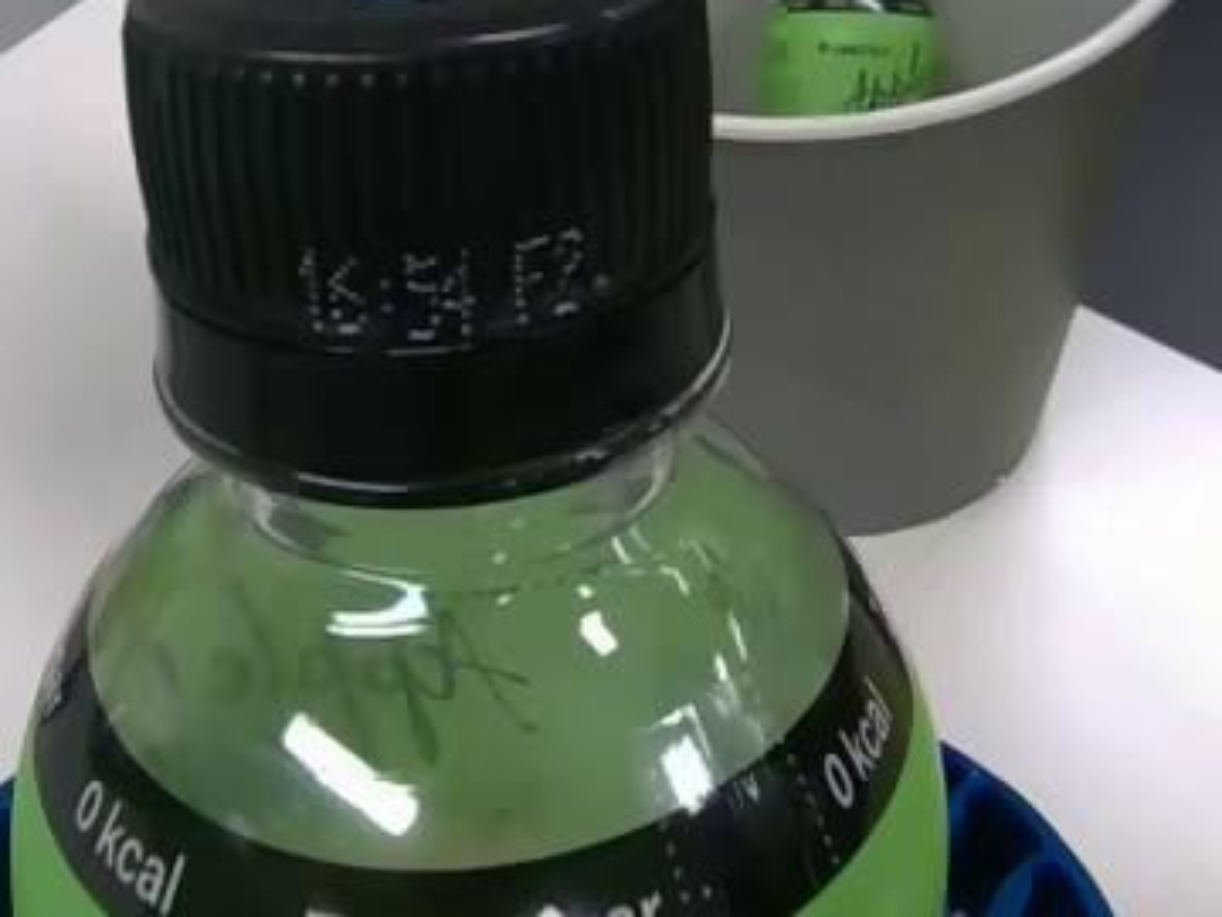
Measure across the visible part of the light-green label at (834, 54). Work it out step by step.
Real size ≈ 5.8 cm
Opposite edges: (765, 54), (938, 54)
Apparent size = 938 - 765 = 173 px
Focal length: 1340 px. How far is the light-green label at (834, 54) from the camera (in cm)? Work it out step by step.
Distance from the camera = focal length × real size / apparent size = 1340 × 5.8 / 173 = 44.9 cm
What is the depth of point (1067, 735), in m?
0.432
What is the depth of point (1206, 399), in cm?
50.0
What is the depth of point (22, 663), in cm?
53.7
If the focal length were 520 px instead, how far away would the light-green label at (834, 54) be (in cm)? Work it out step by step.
Distance from the camera = focal length × real size / apparent size = 520 × 5.8 / 173 = 17.4 cm
